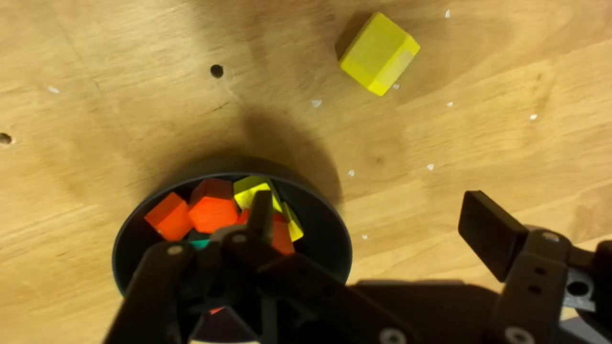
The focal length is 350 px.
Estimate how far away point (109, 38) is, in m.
0.228
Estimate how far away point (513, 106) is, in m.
0.296
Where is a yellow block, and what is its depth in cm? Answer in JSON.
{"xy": [296, 233], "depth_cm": 30.4}
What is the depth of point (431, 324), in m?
0.081
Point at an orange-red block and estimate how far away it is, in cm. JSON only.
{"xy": [213, 214], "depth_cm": 27.6}
